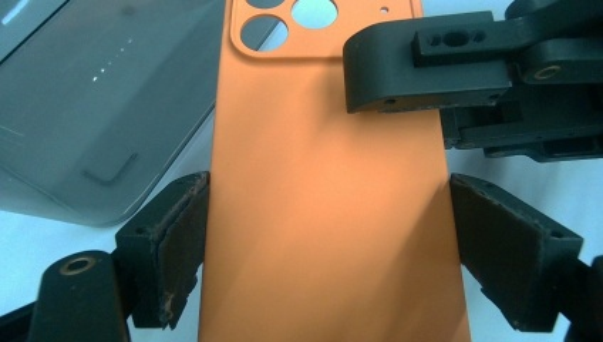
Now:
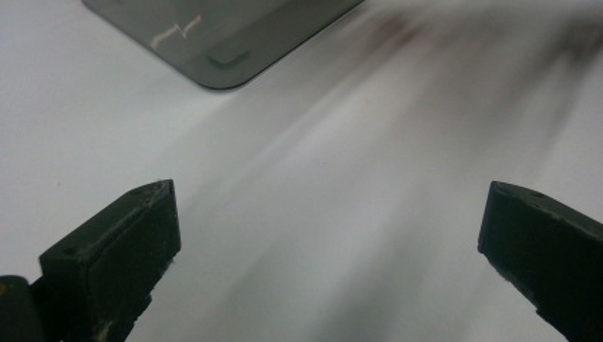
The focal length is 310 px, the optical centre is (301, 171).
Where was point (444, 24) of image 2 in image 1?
hidden
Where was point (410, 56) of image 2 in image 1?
hidden
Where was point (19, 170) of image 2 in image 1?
out of view
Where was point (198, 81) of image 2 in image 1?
[80, 214]
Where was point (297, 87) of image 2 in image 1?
hidden
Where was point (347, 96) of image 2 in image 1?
hidden
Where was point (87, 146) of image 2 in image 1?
out of view
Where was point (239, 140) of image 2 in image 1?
hidden
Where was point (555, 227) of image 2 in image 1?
on the gripper
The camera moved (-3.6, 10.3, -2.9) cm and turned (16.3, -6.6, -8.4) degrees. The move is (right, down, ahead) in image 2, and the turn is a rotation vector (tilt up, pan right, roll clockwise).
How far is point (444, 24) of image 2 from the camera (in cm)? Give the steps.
In image 1: hidden, so can't triangulate
Estimated depth ≈ 22.6 cm
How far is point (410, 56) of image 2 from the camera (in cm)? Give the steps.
In image 1: hidden, so can't triangulate
Estimated depth ≈ 20.5 cm
